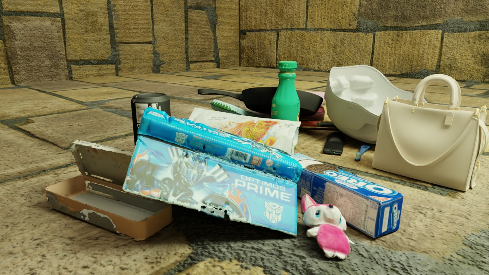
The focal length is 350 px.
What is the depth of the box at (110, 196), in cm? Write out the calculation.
Edge pixels: (50, 185), (162, 228)
True size ≈ 18.3 cm
Size in pixels = sqrt((162 - 50)^2 + (228 - 185)^2) = 120 px
Distance from the camera = focal length * true size / size in pixels = 350 * 18.3 / 120 = 53.4 cm
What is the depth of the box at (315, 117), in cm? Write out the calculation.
Edge pixels: (254, 112), (325, 112)
True size ≈ 23.6 cm
Size in pixels = 325 - 254 = 71 px
Distance from the camera = focal length * true size / size in pixels = 350 * 23.6 / 71 = 116.3 cm
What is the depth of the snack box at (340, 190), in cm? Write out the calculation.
Edge pixels: (298, 180), (400, 221)
True size ≈ 17.7 cm
Size in pixels = sqrt((400 - 298)^2 + (221 - 180)^2) = 110 px
Distance from the camera = focal length * true size / size in pixels = 350 * 17.7 / 110 = 56.3 cm
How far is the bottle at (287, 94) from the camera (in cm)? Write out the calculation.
Edge pixels: (285, 60), (285, 120)
True size ≈ 14.4 cm
Size in pixels = 120 - 60 = 60 px
Distance from the camera = focal length * true size / size in pixels = 350 * 14.4 / 60 = 84.0 cm
